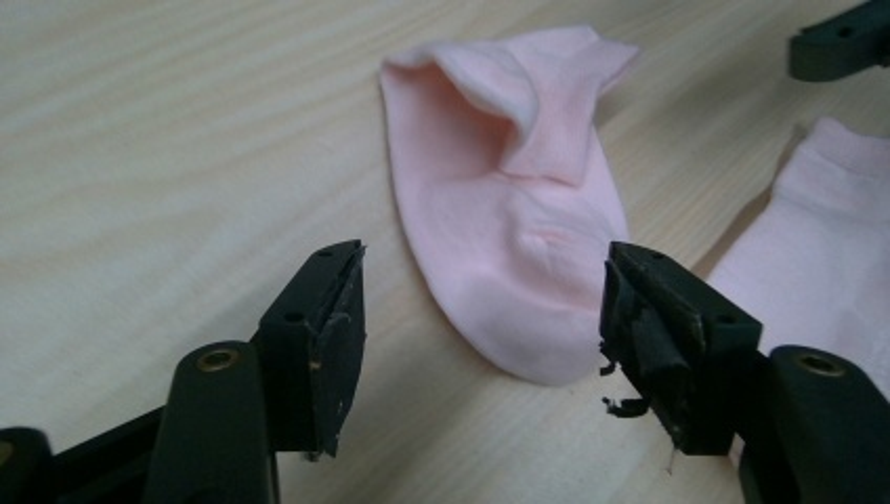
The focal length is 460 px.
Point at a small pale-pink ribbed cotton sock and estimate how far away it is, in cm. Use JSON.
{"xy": [511, 213], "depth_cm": 14.6}
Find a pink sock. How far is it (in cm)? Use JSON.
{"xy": [802, 271], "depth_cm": 16.7}
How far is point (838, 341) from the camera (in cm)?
16.1
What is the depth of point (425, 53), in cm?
15.6
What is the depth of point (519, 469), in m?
0.122
